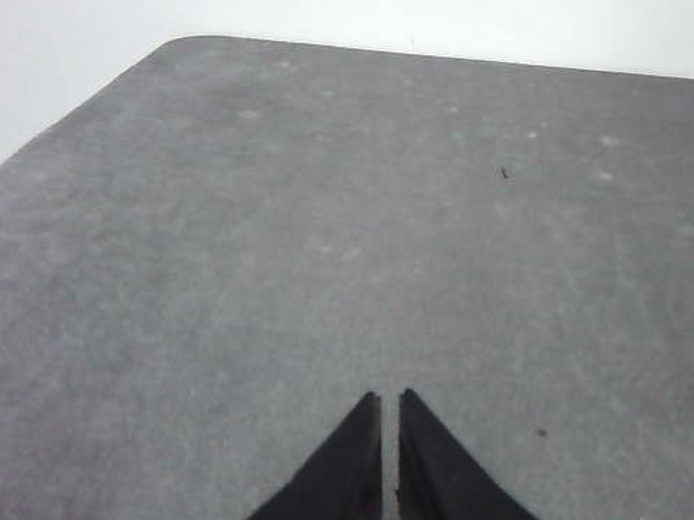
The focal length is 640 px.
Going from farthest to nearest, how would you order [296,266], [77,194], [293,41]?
[293,41], [77,194], [296,266]

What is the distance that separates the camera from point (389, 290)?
35.1cm

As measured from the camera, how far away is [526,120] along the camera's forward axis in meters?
0.565

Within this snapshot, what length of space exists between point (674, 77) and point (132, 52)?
1.978 feet

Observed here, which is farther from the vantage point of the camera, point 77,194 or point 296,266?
point 77,194

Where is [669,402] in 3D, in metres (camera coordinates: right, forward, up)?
(0.146, 0.284, -0.065)

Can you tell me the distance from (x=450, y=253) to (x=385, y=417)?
137 millimetres

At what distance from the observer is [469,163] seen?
0.488m

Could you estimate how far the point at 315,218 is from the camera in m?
0.414

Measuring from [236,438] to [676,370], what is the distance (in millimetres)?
207

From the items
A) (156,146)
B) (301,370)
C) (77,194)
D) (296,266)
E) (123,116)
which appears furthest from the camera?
(123,116)

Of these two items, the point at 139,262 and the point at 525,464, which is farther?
the point at 139,262

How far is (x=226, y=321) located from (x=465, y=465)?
9.73 inches

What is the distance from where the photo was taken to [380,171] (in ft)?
1.547

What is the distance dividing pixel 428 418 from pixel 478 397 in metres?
0.184

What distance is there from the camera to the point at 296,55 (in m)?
0.692

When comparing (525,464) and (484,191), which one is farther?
(484,191)

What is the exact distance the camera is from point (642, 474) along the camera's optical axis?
251 mm

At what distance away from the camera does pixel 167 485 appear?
0.246 meters

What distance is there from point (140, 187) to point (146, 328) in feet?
0.493

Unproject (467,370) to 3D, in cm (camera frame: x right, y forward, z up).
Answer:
(5.7, 29.9, -5.2)

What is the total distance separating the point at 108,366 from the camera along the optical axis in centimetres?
29.8

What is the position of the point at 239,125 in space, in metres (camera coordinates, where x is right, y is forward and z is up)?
(-0.088, 0.534, 0.111)
